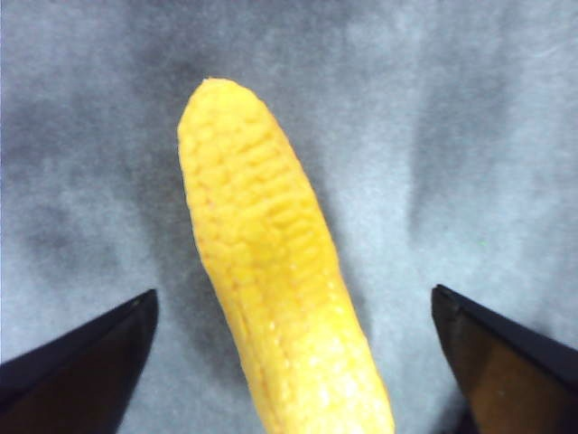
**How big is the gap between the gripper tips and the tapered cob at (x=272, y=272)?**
18 millimetres from the fingertips.

